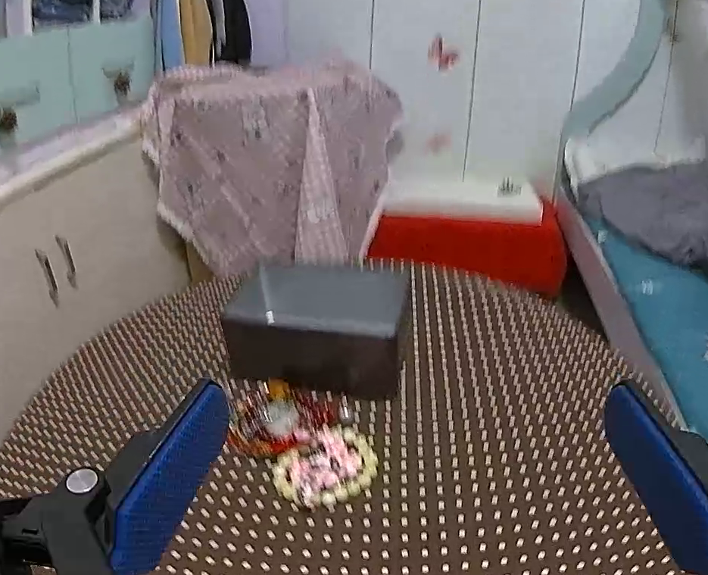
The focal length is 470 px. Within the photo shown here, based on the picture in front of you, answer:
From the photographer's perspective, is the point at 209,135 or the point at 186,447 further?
the point at 209,135

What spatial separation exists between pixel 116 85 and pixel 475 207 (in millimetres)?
1196

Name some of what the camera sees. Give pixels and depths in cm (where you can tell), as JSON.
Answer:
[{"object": "brown dotted cloth", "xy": [453, 555], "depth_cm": 24.4}, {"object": "red-and-white box", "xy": [468, 229], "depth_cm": 153.4}, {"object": "dark grey open box", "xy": [316, 331], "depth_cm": 34.3}, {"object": "pale bead bracelet", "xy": [332, 470]}]

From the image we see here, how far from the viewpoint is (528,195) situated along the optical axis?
62.64 inches

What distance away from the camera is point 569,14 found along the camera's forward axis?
1.38 metres

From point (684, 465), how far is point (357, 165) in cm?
142.8

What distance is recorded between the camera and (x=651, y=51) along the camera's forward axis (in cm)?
134.0

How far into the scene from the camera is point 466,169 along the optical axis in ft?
5.83

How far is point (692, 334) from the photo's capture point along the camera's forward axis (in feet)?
2.67

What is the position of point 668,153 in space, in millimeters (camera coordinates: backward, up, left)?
(-1531, 534, -1265)

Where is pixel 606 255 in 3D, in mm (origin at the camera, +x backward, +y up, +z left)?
(-1166, 81, -697)

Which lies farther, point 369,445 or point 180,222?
point 180,222

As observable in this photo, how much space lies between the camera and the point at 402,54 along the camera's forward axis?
1.59 m

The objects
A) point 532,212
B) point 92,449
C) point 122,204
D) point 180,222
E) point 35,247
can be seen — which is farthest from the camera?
point 532,212

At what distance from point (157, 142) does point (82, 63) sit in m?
0.30

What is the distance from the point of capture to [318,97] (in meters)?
1.06

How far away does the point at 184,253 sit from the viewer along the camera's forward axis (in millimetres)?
1371

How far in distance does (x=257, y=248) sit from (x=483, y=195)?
842 mm
